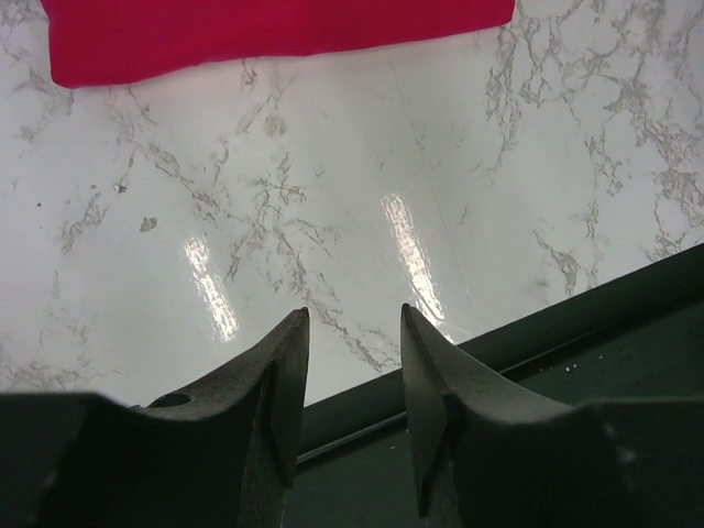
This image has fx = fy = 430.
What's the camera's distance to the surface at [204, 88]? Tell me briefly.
In this image, the depth of the surface at [204, 88] is roughly 24.5 centimeters.

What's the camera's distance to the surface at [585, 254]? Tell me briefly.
In this image, the depth of the surface at [585, 254] is roughly 29.0 centimeters.

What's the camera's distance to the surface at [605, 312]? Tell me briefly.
In this image, the depth of the surface at [605, 312] is roughly 29.9 centimeters.

